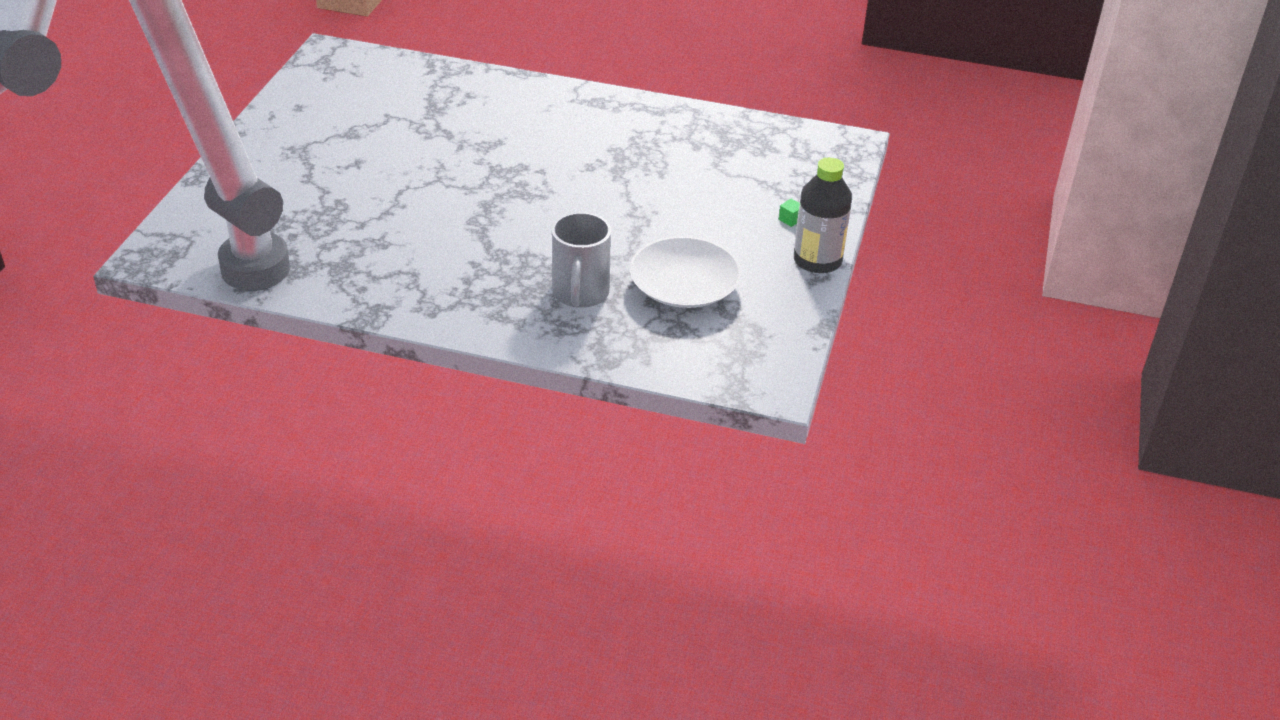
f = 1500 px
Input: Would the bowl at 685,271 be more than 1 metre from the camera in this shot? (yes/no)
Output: yes
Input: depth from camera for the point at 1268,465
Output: Approximately 2.70 metres.
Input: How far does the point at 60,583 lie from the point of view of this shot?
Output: Close to 2.51 metres.
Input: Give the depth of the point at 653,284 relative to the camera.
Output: It's 1.75 metres away.
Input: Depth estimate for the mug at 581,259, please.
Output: It's about 1.67 metres away.
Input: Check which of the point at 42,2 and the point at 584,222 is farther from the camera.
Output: The point at 584,222 is the farther one.
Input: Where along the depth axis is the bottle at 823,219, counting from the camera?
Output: 1.73 metres.
